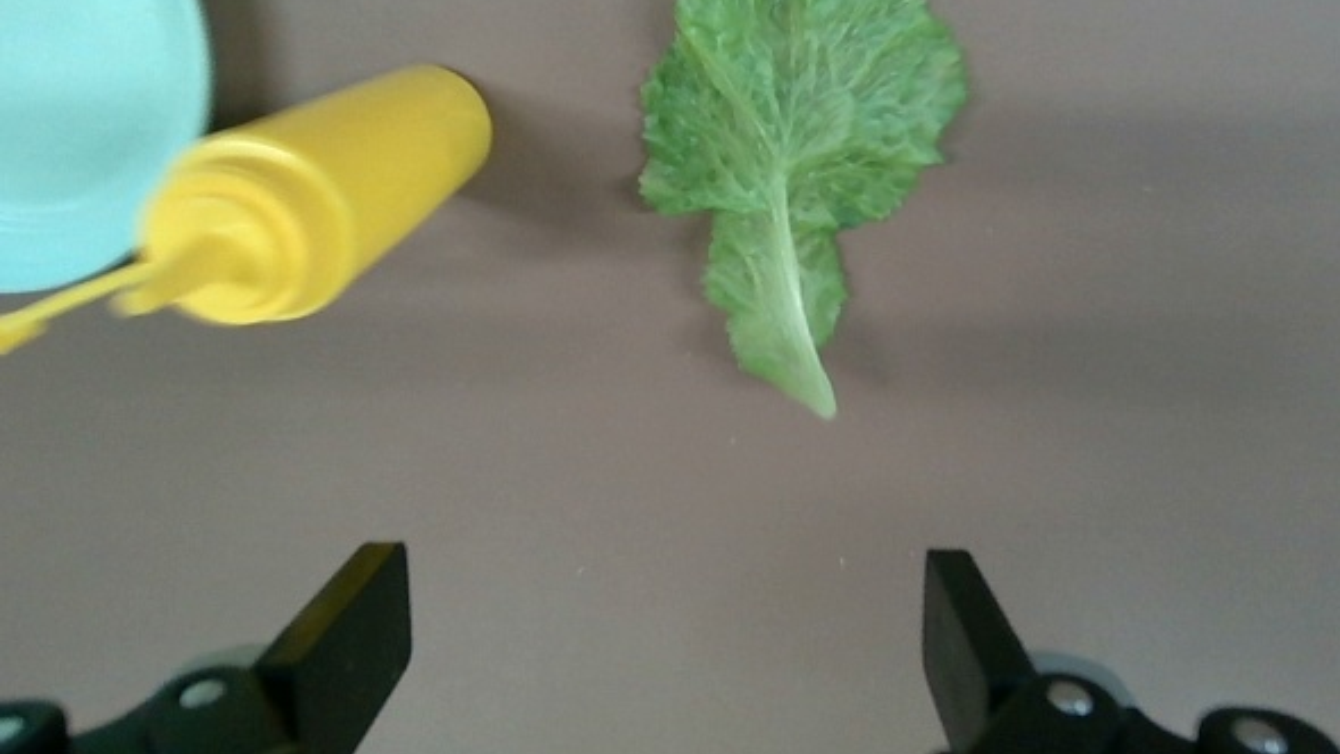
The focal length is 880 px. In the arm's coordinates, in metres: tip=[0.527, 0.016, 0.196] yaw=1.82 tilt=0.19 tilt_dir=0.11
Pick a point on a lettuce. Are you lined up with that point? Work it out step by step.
Lettuce: at (796, 144)
Spot straight below the gripper: (711, 263)
Gap right in the picture ≈ 0.032 m
Gap up in the picture ≈ 0.048 m
Picture right, in the arm's axes = (cos(yaw), sin(yaw)) = (cos(1.82), sin(1.82)) = (-0.247, 0.969)
Picture up, in the arm's axes = (-sin(yaw), cos(yaw)) = (-0.969, -0.247)
Move = gap right × picture right + gap up × picture up = 0.032 × (-0.247, 0.969) + 0.048 × (-0.969, -0.247) = (-0.054, 0.019) m
New position = tip + move = (0.527, 0.016) + (-0.054, 0.019) = (0.473, 0.035) m
Length of the move = √((-0.054)² + 0.019²) = 0.057 m
Lined up (within 0.02 m)? 0.057 ≥ 0.02, so no
